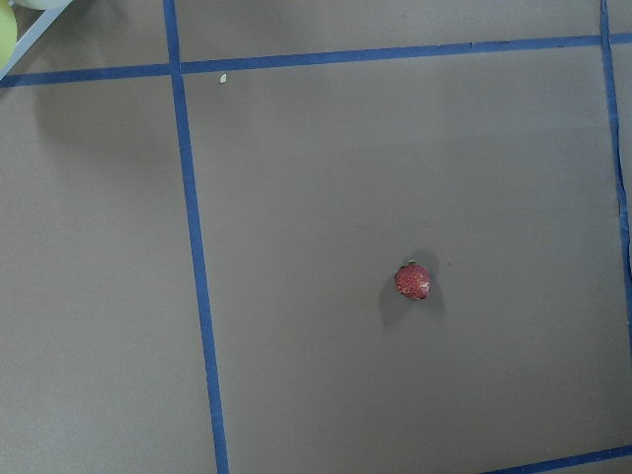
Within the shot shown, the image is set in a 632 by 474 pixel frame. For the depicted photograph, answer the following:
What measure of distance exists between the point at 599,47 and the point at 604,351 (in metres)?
0.290

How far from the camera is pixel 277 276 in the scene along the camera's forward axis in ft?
1.323

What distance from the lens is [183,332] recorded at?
1.294ft

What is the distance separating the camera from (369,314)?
1.355ft

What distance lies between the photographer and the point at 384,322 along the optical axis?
0.415 meters

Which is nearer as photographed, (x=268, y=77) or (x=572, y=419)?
(x=268, y=77)

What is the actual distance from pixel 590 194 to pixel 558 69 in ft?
0.397

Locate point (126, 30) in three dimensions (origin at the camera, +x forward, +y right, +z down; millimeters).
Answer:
(385, -159, -176)

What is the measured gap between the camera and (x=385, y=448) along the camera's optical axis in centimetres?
41.6

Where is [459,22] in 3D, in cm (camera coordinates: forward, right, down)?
(41.9, 13.1, -19.9)

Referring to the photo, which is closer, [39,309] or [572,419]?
[39,309]

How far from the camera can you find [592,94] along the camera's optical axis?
1.424 feet

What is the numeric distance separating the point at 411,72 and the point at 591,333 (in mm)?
299

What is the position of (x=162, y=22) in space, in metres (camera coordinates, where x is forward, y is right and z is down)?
(0.389, -0.131, -0.184)

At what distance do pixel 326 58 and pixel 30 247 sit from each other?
0.976 feet

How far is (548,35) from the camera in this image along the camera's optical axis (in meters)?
0.429

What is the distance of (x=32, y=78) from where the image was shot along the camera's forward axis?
377mm

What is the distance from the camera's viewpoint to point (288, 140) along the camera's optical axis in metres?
0.402

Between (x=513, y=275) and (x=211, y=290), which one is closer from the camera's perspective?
(x=211, y=290)

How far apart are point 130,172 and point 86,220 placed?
2.15 inches

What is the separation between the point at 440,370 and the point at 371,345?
0.070m
